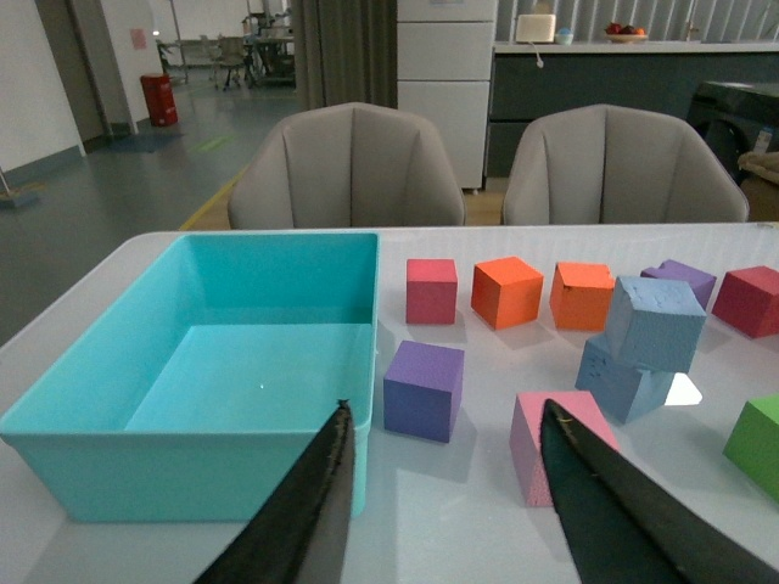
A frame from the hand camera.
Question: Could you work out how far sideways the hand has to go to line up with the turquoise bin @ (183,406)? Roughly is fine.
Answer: 8in left

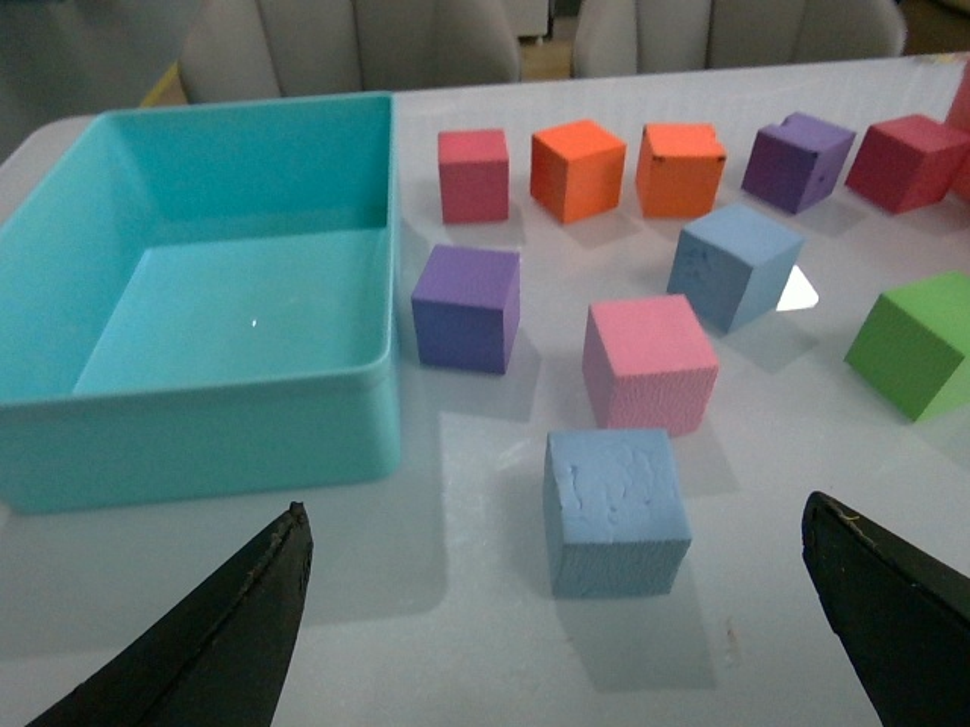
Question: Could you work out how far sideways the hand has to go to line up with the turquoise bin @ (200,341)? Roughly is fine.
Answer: 9in left

